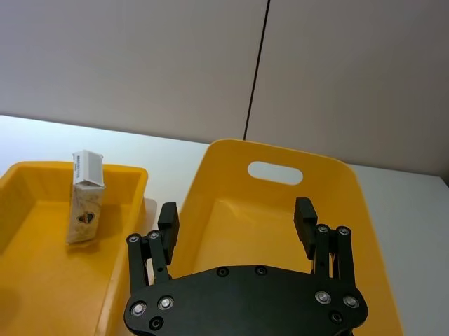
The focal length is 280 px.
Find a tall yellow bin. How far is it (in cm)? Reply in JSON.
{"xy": [236, 218], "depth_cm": 43.1}
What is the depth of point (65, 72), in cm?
49.8
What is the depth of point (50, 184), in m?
0.39
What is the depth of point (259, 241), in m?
0.41
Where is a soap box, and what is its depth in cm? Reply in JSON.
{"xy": [88, 188], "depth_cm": 31.1}
